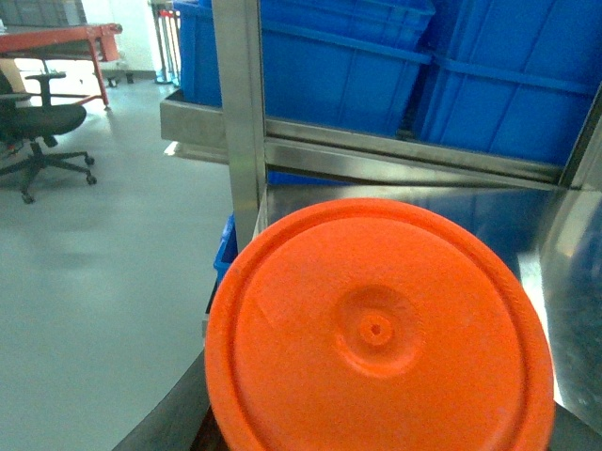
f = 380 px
estimated depth of the round orange lid near (376, 329): 6.5 cm
distance the round orange lid near (376, 329) to the point at (538, 76): 77.7 cm
depth of the point at (361, 116): 77.3 cm
measured depth of the point at (538, 76): 66.5 cm
